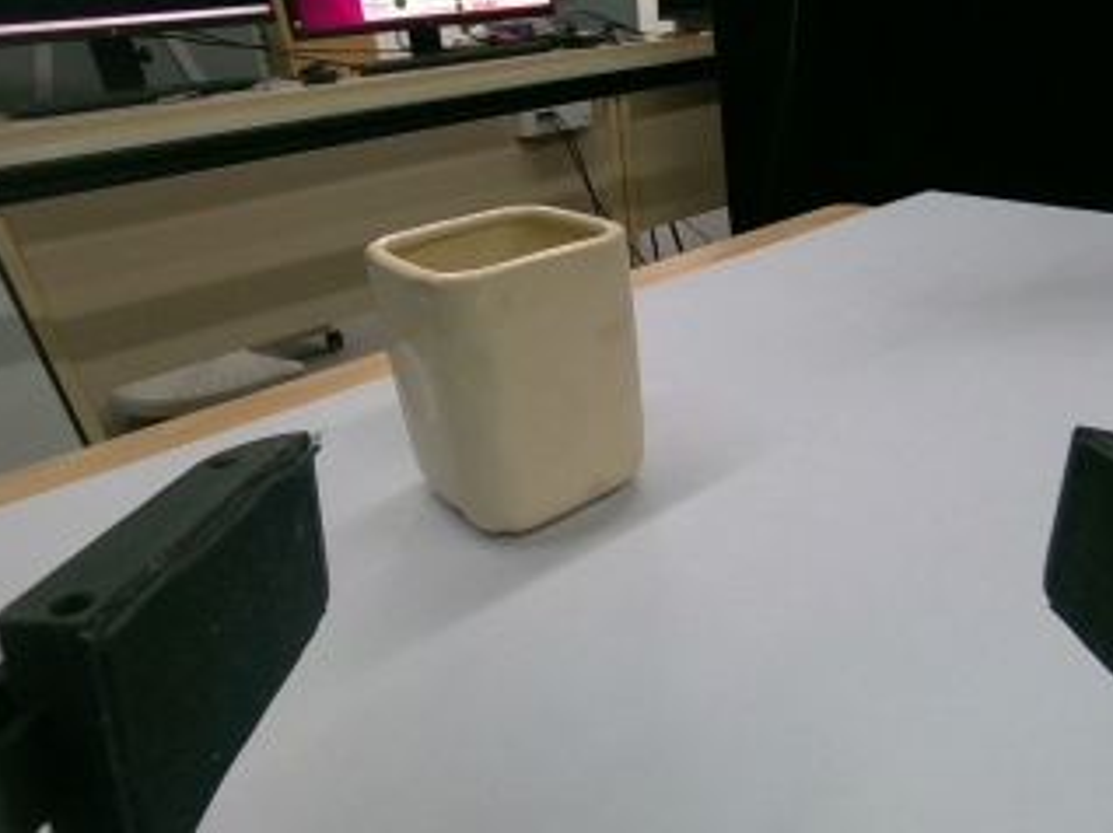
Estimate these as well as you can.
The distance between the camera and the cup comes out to 25 centimetres.
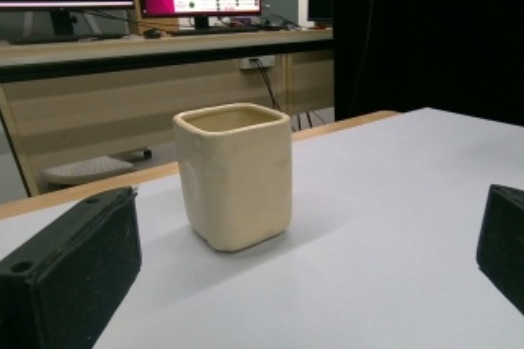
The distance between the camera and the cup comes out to 25 centimetres.
